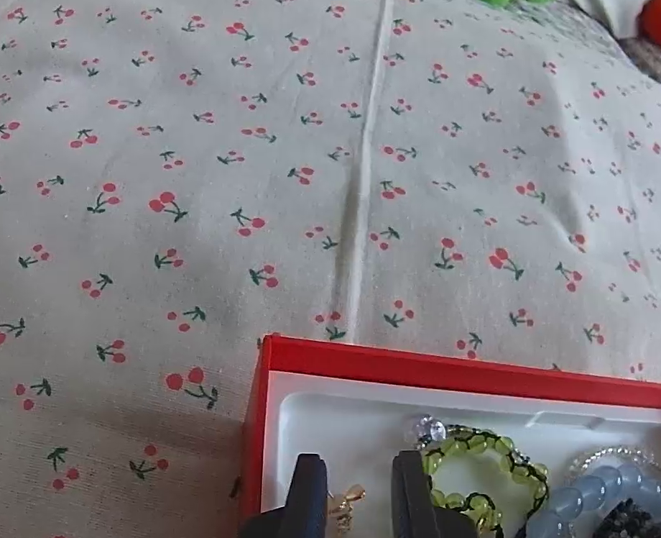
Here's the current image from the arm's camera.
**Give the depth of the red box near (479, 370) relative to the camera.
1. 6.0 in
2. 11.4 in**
1

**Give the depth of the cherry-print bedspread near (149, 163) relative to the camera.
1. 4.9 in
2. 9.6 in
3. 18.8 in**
2

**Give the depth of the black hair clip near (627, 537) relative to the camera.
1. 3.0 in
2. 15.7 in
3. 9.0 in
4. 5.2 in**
4

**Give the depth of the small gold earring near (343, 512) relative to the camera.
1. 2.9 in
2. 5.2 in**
2

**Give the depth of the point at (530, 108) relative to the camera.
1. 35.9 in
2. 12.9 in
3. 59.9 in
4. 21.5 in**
2

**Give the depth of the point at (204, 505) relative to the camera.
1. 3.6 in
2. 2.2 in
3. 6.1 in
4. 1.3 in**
3

